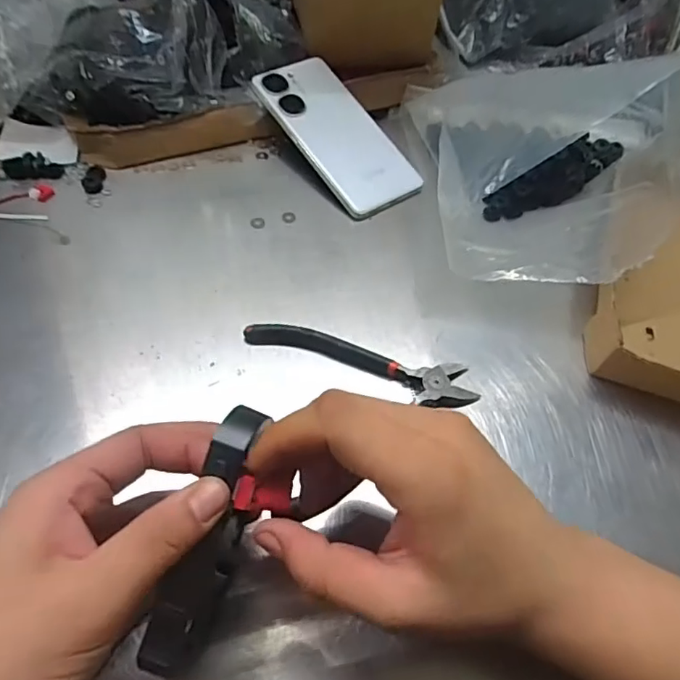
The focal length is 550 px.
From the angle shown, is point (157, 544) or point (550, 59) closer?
point (157, 544)

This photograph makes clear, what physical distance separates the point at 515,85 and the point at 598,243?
0.195 m

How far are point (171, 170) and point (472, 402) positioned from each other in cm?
31.8

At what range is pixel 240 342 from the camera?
0.369m

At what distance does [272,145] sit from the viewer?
49.5 cm

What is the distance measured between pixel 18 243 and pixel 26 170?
7.9 cm

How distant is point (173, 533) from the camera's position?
7.79 inches

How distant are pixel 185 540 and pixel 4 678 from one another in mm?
63

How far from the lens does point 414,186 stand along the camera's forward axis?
0.459 meters

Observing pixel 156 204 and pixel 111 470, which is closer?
pixel 111 470

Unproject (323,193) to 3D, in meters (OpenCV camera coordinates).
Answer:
(-0.013, -0.121, 0.456)

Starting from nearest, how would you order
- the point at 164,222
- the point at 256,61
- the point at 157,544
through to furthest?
1. the point at 157,544
2. the point at 164,222
3. the point at 256,61

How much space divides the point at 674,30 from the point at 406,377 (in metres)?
0.400

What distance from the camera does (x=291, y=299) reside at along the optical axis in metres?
0.395

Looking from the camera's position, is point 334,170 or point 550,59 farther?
point 550,59

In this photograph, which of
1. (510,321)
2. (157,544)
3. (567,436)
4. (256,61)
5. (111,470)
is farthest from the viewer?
(256,61)

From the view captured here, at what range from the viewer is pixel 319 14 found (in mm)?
507

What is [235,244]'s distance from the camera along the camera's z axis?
421 mm

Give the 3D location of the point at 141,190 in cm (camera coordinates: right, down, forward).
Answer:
(-16.3, -12.3, 45.2)

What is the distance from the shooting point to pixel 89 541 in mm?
201

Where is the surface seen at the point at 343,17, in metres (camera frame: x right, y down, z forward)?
(0.003, -0.297, 0.508)

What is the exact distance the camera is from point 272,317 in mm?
384
